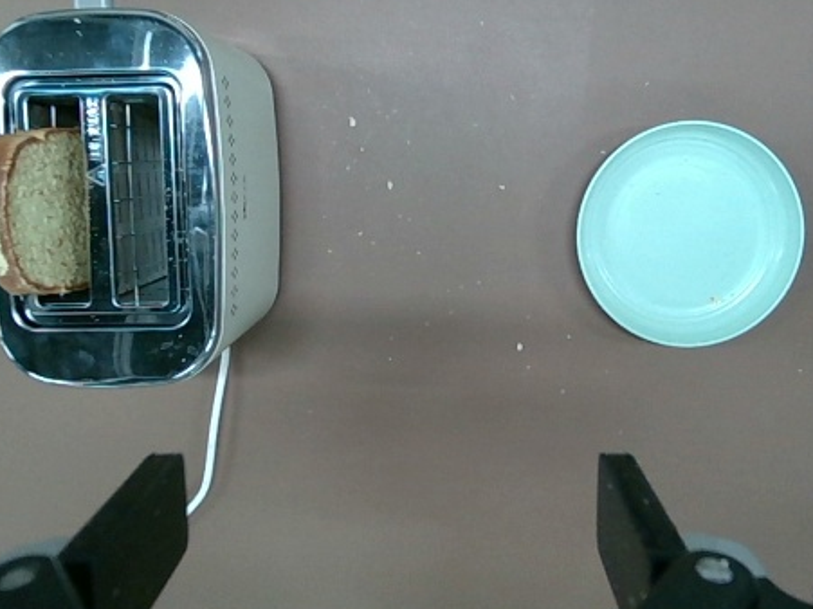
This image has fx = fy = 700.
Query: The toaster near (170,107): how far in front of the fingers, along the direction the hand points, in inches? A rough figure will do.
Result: 11 inches
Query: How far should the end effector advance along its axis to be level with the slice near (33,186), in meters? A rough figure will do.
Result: 0.27 meters
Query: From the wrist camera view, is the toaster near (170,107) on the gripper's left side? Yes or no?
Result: Yes
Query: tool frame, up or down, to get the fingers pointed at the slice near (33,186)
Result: Up
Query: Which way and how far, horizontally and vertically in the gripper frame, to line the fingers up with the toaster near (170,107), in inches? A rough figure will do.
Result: Left by 6 inches and up by 4 inches
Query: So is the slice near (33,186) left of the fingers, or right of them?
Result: Left
